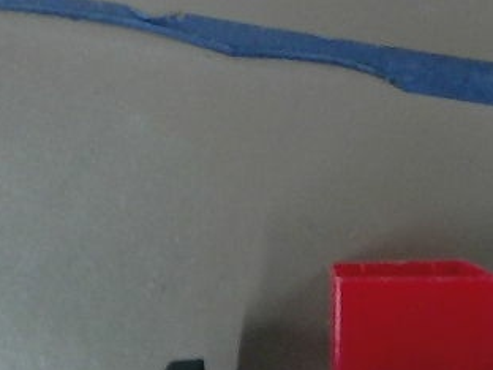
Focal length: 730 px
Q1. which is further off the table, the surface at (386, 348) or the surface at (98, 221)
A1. the surface at (386, 348)

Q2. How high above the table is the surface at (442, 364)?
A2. 1.2 inches

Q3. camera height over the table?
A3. 6.6 inches

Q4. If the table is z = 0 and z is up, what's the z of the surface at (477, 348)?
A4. 1.2 inches

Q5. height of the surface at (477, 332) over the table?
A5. 1.2 inches

